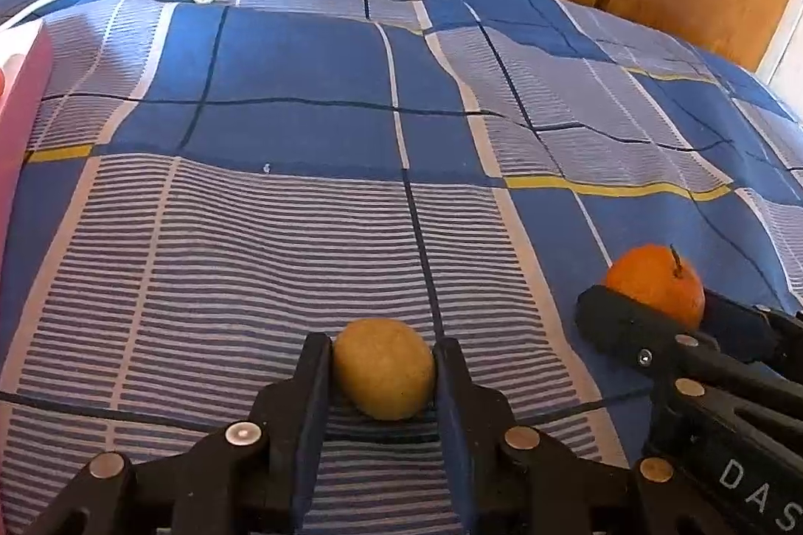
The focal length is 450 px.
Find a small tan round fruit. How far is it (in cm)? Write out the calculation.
Pixel: (384, 367)
Edges: (384, 318), (384, 420)
Size in the image = 420 - 318 = 102 px
Physical size: about 2.6 cm
Depth = focal length * physical size / size in the image = 450 * 2.6 / 102 = 11.5 cm
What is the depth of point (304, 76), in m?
0.22
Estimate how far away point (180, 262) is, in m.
0.14
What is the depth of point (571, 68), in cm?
29.7
